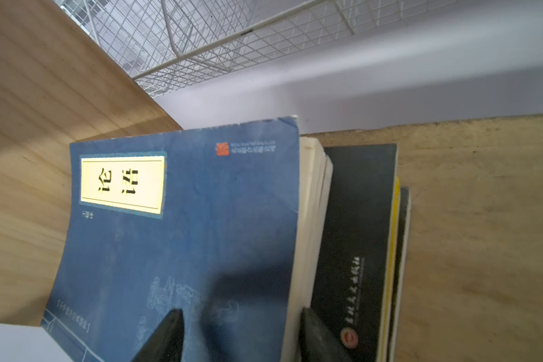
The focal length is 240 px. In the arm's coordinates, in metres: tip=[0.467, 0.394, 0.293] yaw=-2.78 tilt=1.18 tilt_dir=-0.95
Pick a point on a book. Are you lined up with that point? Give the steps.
Book: pixel (199, 208)
Going straight down, the gripper lands at: (237, 320)
Error right in the picture ≈ -0.007 m
Error up in the picture ≈ 0.041 m
Picture right, in the arm's axes = (cos(yaw), sin(yaw)) = (cos(-2.78), sin(-2.78)) = (-0.935, -0.354)
Picture up, in the arm's axes = (-sin(yaw), cos(yaw)) = (0.354, -0.935)
Move = error right · picture right + error up · picture up = -0.007 · (-0.935, -0.354) + 0.041 · (0.354, -0.935) = (0.021, -0.036) m
Goal = tip + move = (0.467, 0.394) + (0.021, -0.036) = (0.488, 0.358) m
Length of the move = √(0.021² + (-0.036)²) = 0.042 m
Lined up (within 0.02 m)? 0.042 ≥ 0.02, so no
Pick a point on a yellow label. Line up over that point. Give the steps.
Yellow label: pixel (121, 181)
Going straight down, the gripper lands at: (237, 320)
Error right in the picture ≈ -0.068 m
Error up in the picture ≈ 0.075 m
Picture right, in the arm's axes = (cos(yaw), sin(yaw)) = (cos(-2.78), sin(-2.78)) = (-0.935, -0.354)
Picture up, in the arm's axes = (-sin(yaw), cos(yaw)) = (0.354, -0.935)
Move = error right · picture right + error up · picture up = -0.068 · (-0.935, -0.354) + 0.075 · (0.354, -0.935) = (0.090, -0.046) m
Goal = tip + move = (0.467, 0.394) + (0.090, -0.046) = (0.557, 0.348) m
Length of the move = √(0.090² + (-0.046)²) = 0.101 m
Lined up already (within 0.02 m)? 0.101 ≥ 0.02, so no
